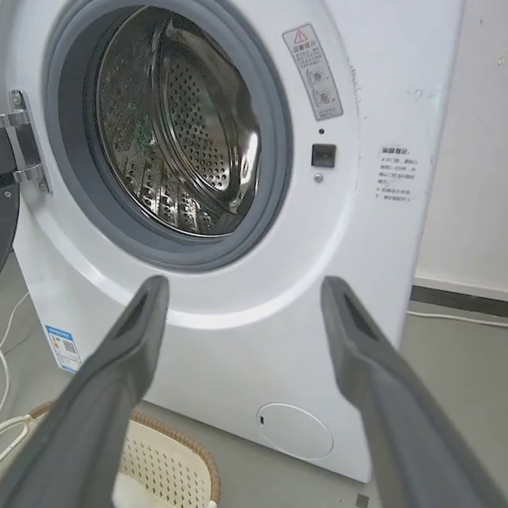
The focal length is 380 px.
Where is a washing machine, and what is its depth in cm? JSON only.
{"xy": [221, 333], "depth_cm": 51.4}
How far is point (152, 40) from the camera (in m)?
0.562
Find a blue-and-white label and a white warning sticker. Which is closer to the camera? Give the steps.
Blue-and-white label: at (64, 348), depth ≈ 72.2 cm
White warning sticker: at (313, 71), depth ≈ 33.5 cm
Comparison: 33.5 < 72.2
Answer: white warning sticker
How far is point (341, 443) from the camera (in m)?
0.518
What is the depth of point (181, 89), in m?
0.693
